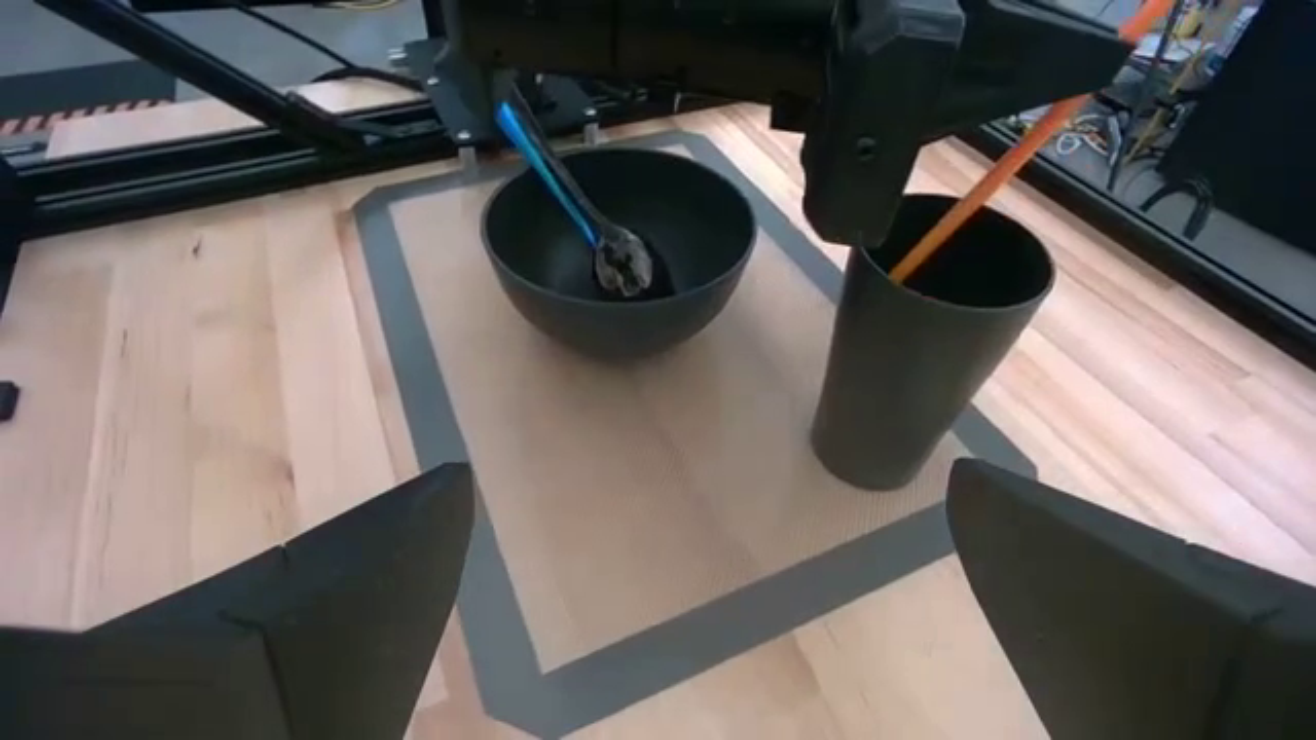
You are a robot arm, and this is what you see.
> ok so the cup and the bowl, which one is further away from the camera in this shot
the bowl
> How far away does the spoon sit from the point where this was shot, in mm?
394 millimetres
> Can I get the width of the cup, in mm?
69 millimetres
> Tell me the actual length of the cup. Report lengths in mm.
140 millimetres
